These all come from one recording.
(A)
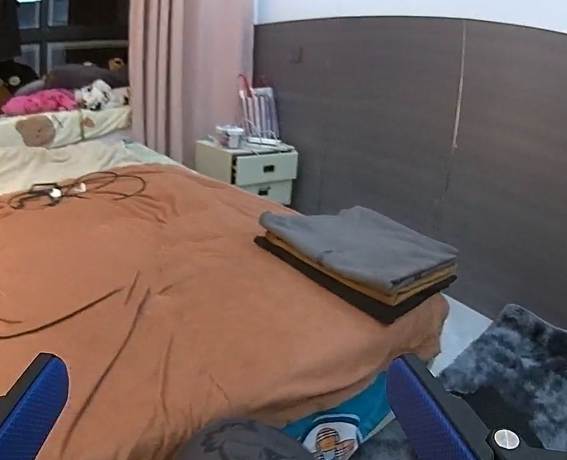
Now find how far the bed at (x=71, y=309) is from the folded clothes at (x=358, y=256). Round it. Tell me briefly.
Roughly 19 inches.
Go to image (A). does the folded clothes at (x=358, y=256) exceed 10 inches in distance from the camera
yes
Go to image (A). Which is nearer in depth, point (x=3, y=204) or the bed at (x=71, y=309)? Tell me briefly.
The bed at (x=71, y=309) is nearer.
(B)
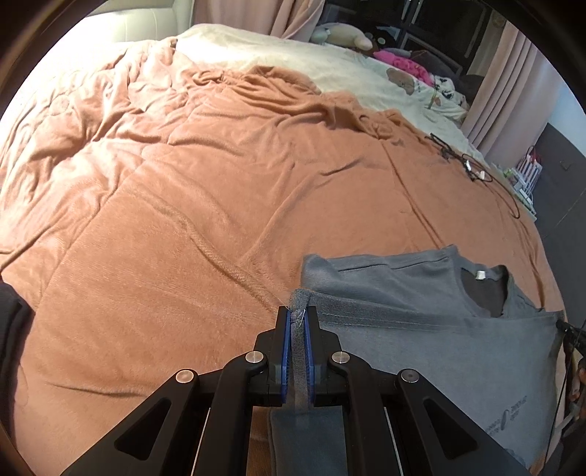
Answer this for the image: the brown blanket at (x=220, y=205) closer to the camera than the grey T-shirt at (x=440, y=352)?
no
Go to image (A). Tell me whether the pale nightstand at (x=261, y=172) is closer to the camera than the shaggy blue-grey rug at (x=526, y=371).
no
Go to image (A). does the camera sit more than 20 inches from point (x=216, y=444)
no
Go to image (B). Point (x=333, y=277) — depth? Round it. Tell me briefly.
7 inches, roughly.
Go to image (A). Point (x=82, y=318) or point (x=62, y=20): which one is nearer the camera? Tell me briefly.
Looks like point (x=82, y=318).
